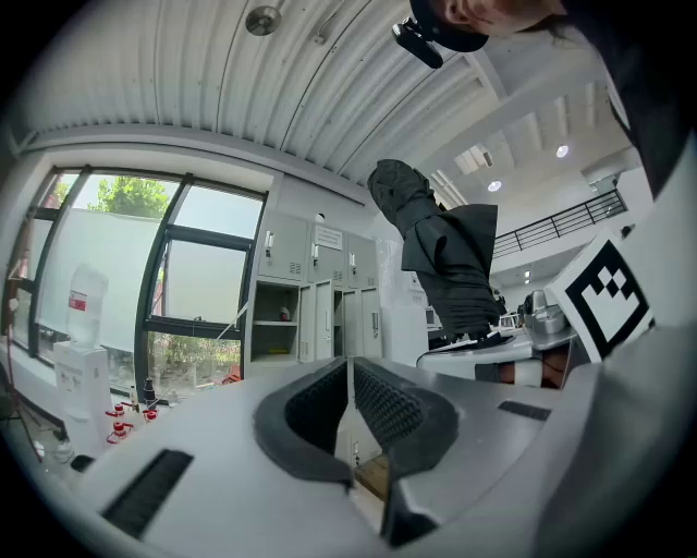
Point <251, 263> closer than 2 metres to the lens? yep
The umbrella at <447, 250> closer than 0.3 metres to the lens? yep
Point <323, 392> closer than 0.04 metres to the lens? nope
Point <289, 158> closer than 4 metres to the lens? yep
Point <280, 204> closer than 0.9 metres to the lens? nope
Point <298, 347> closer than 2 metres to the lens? yep
